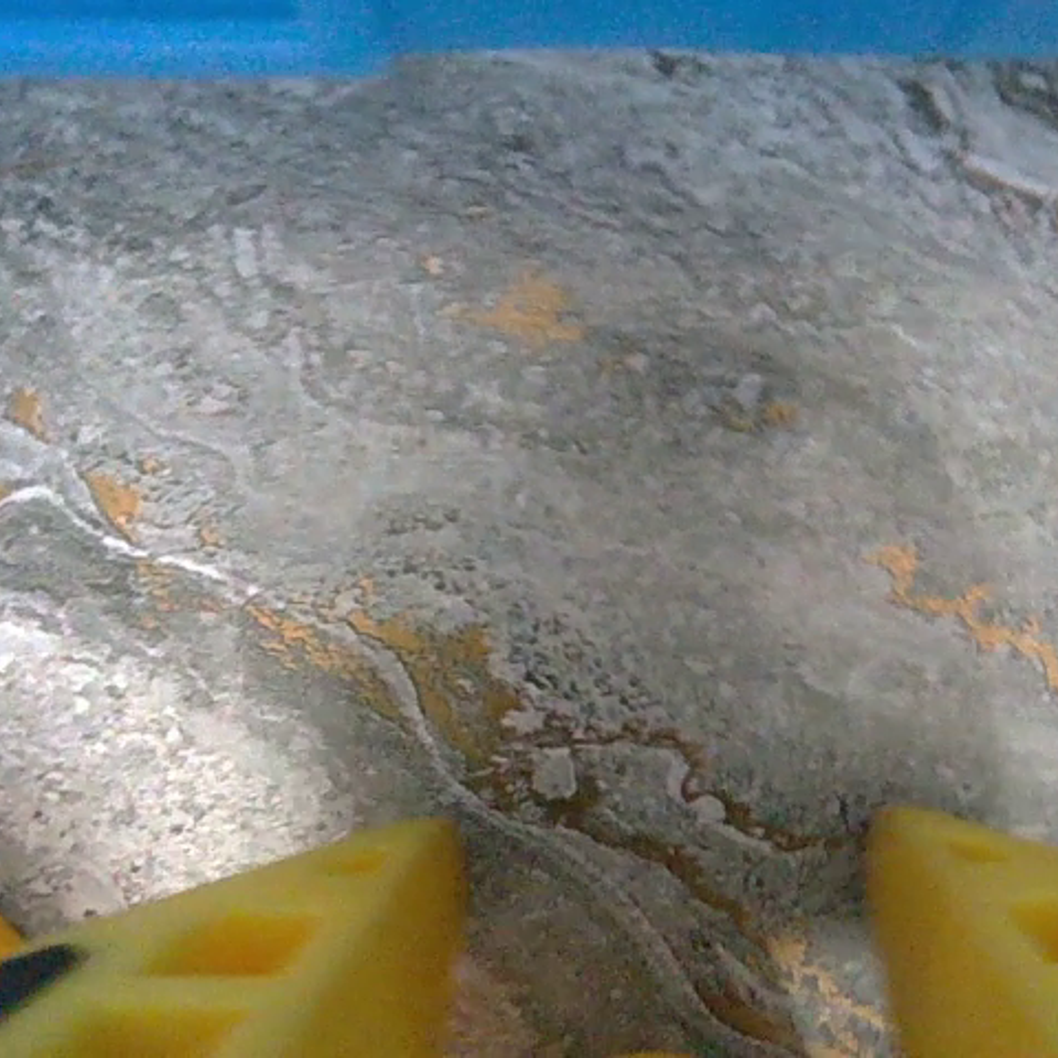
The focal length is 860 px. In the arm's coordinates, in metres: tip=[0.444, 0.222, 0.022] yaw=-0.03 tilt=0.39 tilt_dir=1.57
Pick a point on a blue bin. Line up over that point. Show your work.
Blue bin: pixel (60, 38)
Where the gripper would land: (667, 850)
Offset right in the picture ≈ -0.057 m
Offset up in the picture ≈ 0.084 m
Picture right, in the arm's axes = (cos(yaw), sin(yaw)) = (cos(-0.03), sin(-0.03)) = (1.000, -0.030)
Picture up, in the arm's axes = (-sin(yaw), cos(yaw)) = (0.030, 1.000)
Move = offset right * picture right + offset up * picture up = -0.057 * (1.000, -0.030) + 0.084 * (0.030, 1.000) = (-0.054, 0.086) m
Goal = tip + move = (0.444, 0.222) + (-0.054, 0.086) = (0.390, 0.308) m
Length of the move = sqrt((-0.054)^2 + 0.086^2) = 0.102 m
Lined up before the move (within 0.02 m)? 0.102 >= 0.02, so no
